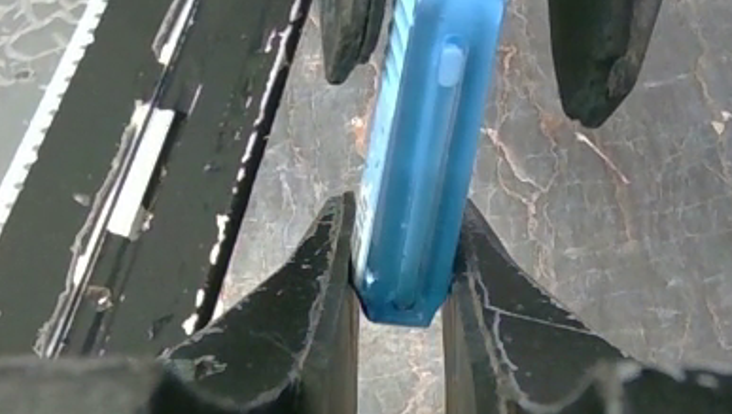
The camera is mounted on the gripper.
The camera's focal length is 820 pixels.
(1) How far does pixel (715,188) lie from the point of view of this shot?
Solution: 342mm
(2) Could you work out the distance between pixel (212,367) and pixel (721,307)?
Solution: 289mm
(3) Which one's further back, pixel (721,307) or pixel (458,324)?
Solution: Pixel (721,307)
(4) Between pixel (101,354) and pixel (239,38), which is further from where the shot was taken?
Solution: Pixel (239,38)
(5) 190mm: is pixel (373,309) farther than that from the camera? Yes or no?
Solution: No
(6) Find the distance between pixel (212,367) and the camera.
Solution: 78mm
